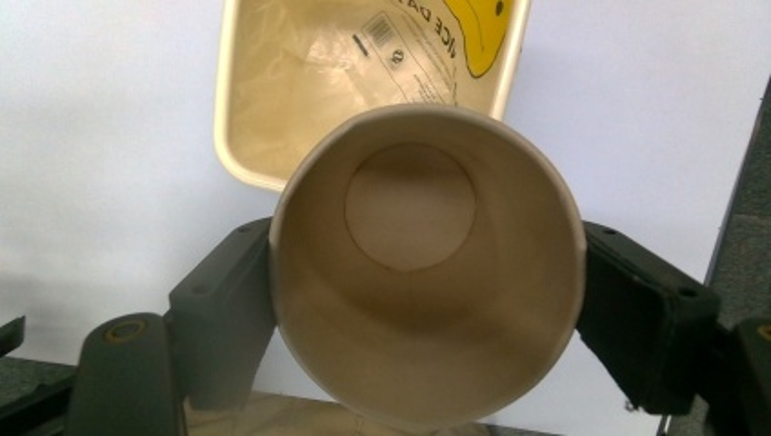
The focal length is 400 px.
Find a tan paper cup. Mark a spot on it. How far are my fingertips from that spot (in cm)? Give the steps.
Where the fingertips would meet: pixel (416, 240), depth: about 11.2 cm
Tan paper cup: pixel (430, 246), depth: about 16.1 cm
Ahead = object depth - fingertip depth = 16.1 - 11.2 = 4.9 cm
Right of the fingertips: about 1.0 cm
Down from the fingertips: about 0.5 cm
Distance = sqrt(ahead^2 + right^2 + down^2) = sqrt(4.9^2 + 1.0^2 + 0.5^2) = 5.0 cm
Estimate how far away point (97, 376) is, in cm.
5.2
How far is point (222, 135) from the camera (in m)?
0.223
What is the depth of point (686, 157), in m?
0.365
